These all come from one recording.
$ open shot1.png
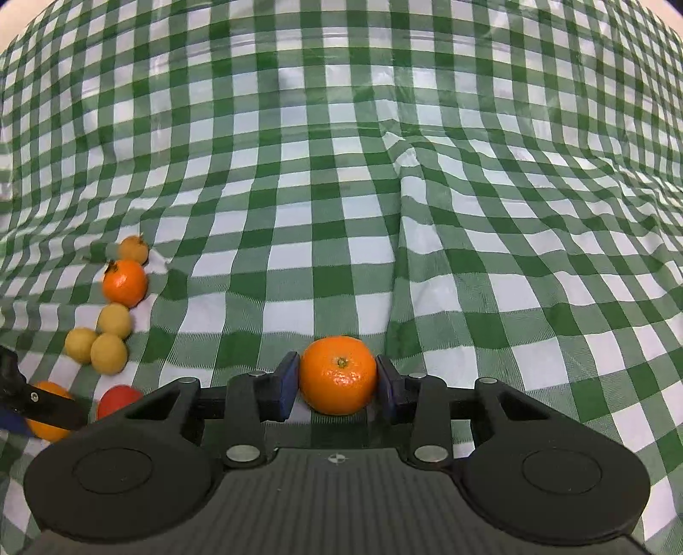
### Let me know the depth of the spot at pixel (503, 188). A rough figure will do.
30 cm

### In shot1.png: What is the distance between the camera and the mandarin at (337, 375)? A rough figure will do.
12 cm

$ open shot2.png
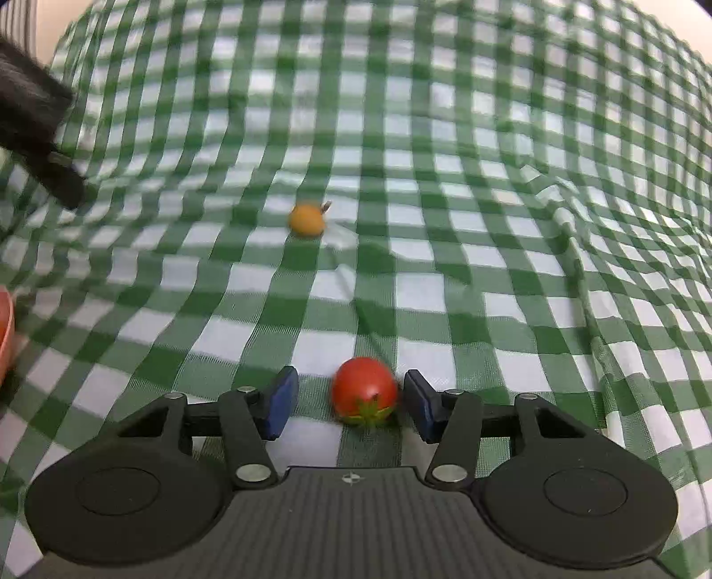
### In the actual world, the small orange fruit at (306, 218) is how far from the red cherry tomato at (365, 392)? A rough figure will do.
16 cm

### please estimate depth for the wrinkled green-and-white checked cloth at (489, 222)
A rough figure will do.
30 cm

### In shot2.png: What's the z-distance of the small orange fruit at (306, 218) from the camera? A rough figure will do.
26 cm

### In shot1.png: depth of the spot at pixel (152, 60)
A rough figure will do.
30 cm

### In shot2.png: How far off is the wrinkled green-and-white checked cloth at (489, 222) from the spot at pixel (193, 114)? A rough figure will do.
41 cm

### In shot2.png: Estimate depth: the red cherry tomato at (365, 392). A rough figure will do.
14 cm

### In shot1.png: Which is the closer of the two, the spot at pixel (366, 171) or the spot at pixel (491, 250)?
the spot at pixel (491, 250)

